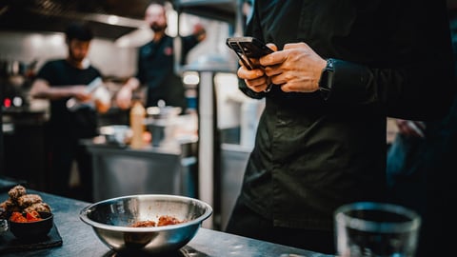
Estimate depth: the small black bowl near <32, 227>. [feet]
Approximately 4.2 feet.

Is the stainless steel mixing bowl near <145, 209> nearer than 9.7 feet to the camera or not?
Yes.

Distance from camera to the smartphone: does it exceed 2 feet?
Yes.

